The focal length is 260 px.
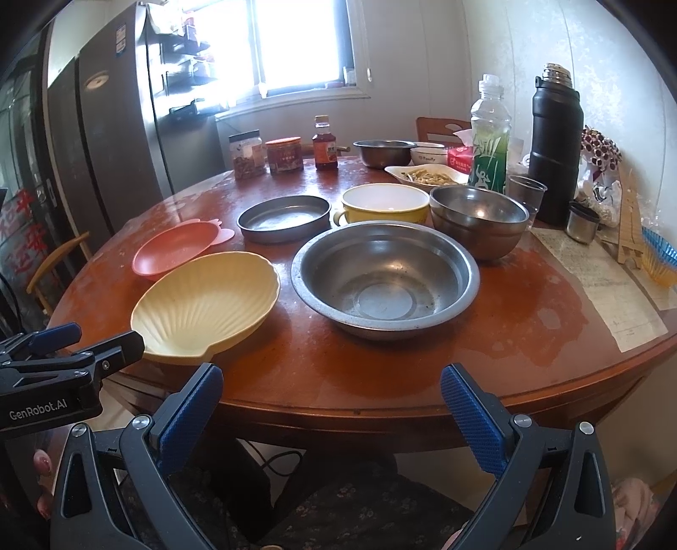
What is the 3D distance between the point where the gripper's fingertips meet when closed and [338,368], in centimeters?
5.2

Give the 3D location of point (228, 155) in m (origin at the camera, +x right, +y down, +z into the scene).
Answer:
(-0.659, -0.839, 1.381)

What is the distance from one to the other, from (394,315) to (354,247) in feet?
0.27

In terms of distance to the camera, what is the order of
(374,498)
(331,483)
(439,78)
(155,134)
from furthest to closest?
(439,78), (155,134), (331,483), (374,498)

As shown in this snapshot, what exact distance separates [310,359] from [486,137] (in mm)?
384

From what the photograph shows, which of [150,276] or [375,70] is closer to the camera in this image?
[150,276]

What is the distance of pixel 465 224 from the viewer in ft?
0.72

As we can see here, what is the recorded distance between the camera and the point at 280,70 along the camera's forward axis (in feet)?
3.73

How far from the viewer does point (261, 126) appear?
130.1 centimetres

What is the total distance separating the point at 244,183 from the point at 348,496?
707 mm

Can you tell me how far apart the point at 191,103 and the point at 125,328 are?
1.18m

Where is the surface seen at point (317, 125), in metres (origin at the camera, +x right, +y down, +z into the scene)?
(-0.044, -0.428, 0.585)

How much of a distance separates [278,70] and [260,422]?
5.712 feet

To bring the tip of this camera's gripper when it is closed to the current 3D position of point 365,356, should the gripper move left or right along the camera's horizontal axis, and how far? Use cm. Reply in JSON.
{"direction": "right", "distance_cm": 2.2}

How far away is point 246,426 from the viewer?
171 mm

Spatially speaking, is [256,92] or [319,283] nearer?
[319,283]

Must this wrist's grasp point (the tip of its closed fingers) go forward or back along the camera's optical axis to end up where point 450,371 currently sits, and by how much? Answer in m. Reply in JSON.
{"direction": "back", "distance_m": 0.029}

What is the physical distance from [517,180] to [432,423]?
0.38 m

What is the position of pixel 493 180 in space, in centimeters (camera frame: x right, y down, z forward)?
(24.8, -16.8, 32.4)

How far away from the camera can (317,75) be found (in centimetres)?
116.3

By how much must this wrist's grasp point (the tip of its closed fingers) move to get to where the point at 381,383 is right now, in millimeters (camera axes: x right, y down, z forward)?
(30, 26, 36)

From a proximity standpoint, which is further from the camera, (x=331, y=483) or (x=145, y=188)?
(x=145, y=188)

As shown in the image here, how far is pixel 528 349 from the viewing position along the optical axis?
165mm

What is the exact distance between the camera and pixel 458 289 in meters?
0.19

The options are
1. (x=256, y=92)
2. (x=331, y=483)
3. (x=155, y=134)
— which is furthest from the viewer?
(x=256, y=92)

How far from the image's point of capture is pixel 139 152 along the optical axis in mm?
766

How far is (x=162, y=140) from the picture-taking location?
82.6cm
